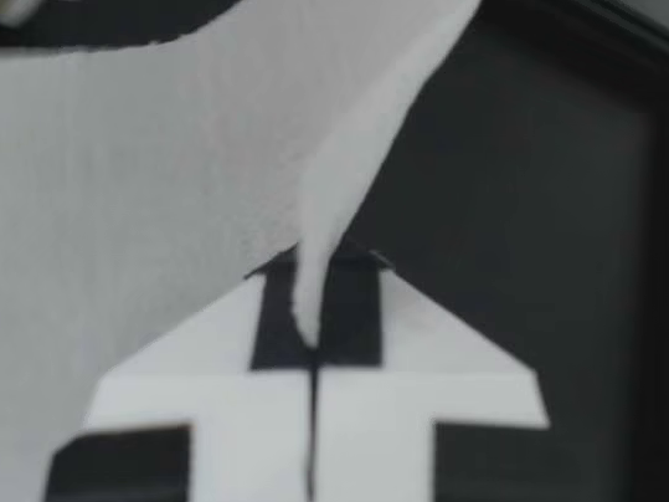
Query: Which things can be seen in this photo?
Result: A thin whitish sheet, a pair of white and black gripper jaws, and a dark surface with a raised edge.
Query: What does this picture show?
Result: A close-up of a white and black gripper with its jaws at the edge of a thin, pale, paper-like sheet, over a dark surface.
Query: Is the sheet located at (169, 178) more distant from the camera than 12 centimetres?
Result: yes
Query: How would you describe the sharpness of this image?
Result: Soft and somewhat blurry
